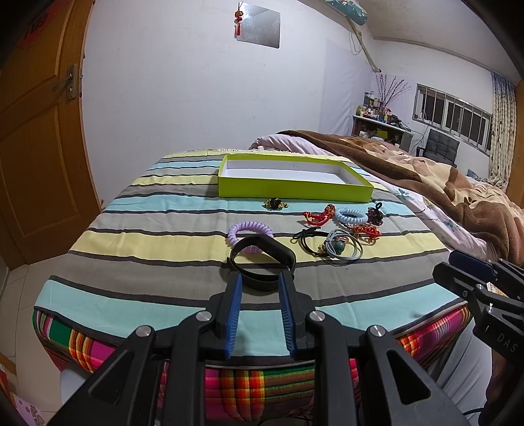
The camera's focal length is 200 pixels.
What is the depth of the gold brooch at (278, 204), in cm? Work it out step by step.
Physical size ≈ 3.9 cm
Opposite edges: (263, 204), (288, 204)
Apparent size = 288 - 263 = 25 px
Distance from the camera = focal length * physical size / apparent size = 200 * 3.9 / 25 = 31.2 cm
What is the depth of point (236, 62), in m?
1.10
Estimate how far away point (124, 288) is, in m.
0.16
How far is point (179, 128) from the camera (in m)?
1.17
